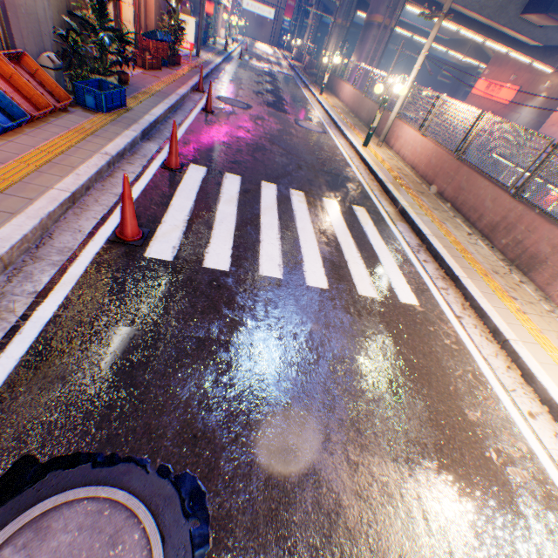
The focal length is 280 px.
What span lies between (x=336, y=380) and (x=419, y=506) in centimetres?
117

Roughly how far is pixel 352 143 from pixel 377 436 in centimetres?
1076

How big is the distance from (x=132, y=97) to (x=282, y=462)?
890 centimetres

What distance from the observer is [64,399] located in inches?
84.5

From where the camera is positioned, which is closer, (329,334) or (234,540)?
(234,540)

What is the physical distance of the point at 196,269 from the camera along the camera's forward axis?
359 cm

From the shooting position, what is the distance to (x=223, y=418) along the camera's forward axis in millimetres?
2365

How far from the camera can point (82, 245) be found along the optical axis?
3.35m

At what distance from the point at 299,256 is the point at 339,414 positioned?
8.03 feet

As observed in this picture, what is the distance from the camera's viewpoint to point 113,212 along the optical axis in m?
3.97

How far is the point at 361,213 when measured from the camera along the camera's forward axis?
6.49m

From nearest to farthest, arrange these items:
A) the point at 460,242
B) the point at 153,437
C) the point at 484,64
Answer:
the point at 153,437 < the point at 460,242 < the point at 484,64

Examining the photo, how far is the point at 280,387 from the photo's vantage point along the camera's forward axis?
2.72m

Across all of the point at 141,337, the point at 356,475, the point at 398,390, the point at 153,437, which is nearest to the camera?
the point at 153,437

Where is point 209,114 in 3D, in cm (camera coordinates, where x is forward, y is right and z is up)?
(892, -222, 526)

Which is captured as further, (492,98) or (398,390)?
(492,98)

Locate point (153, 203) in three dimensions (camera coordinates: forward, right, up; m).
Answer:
(4.41, -1.98, 1.19)

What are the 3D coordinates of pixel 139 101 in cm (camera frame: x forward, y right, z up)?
(724, -361, 461)

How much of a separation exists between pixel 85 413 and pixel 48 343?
0.76 metres

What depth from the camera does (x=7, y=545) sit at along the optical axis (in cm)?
156

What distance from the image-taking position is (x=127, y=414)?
2191 millimetres

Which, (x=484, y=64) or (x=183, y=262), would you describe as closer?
(x=183, y=262)

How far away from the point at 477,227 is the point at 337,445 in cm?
703
